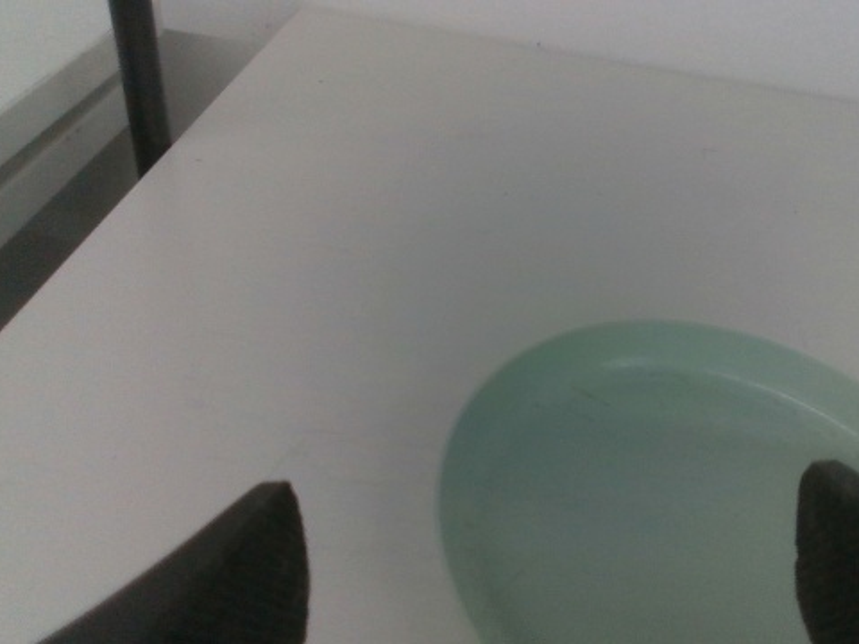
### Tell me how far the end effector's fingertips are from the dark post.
Distance is 36.5 cm.

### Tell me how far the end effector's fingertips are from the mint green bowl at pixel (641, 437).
Distance is 18.5 cm.

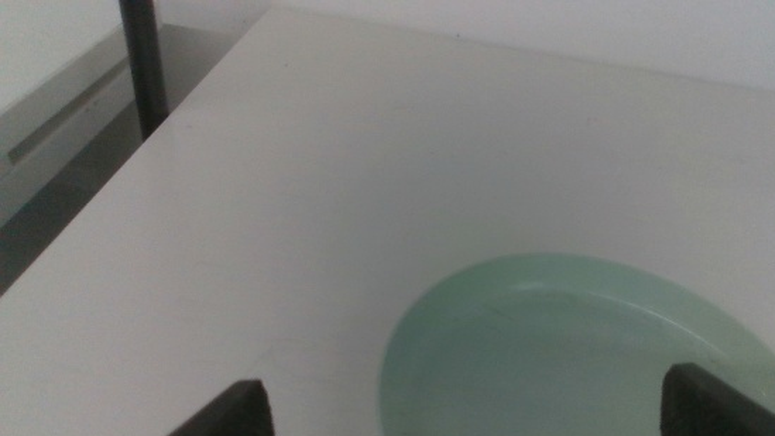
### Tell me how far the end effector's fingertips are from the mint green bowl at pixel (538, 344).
Distance is 18.5 cm.

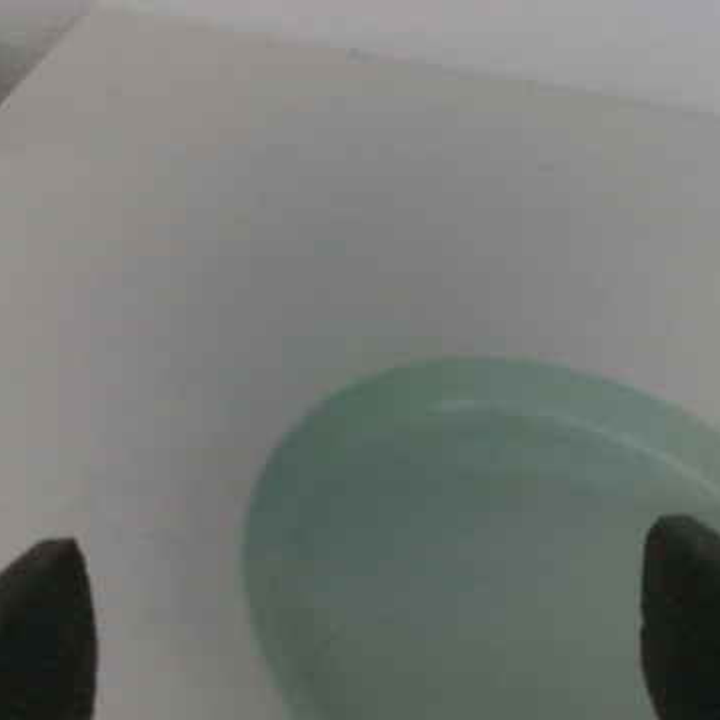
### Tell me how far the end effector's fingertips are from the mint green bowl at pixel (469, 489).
Distance is 18.5 cm.

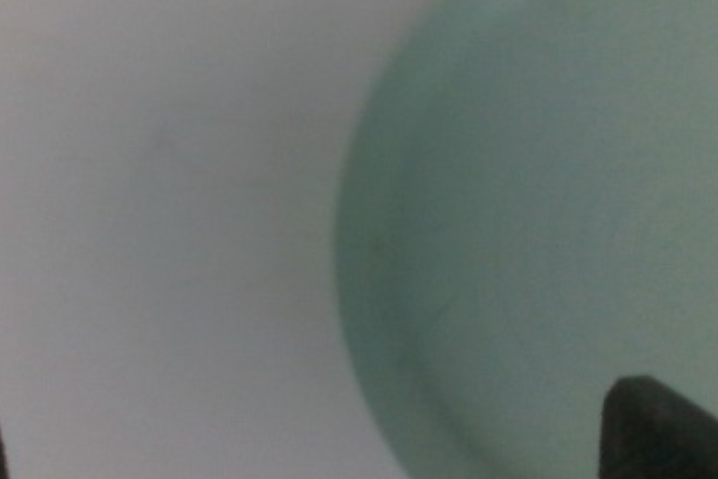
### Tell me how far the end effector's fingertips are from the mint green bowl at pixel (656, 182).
Distance is 15.8 cm.

